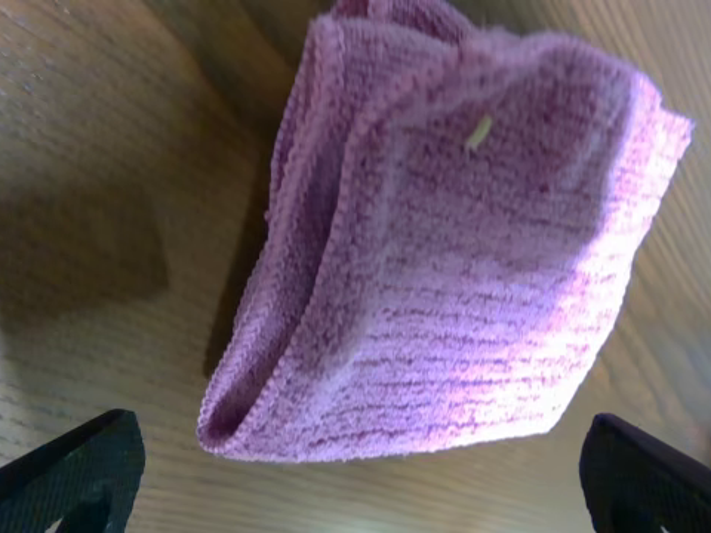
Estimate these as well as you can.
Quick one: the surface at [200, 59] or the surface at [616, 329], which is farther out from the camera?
the surface at [616, 329]
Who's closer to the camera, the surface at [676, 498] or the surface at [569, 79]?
the surface at [676, 498]
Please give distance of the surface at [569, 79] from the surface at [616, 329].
about 22.1 centimetres
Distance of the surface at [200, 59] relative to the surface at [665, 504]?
about 12.5 centimetres
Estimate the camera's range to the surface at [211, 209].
about 12.5 centimetres
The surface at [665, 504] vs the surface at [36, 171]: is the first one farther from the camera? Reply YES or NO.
NO
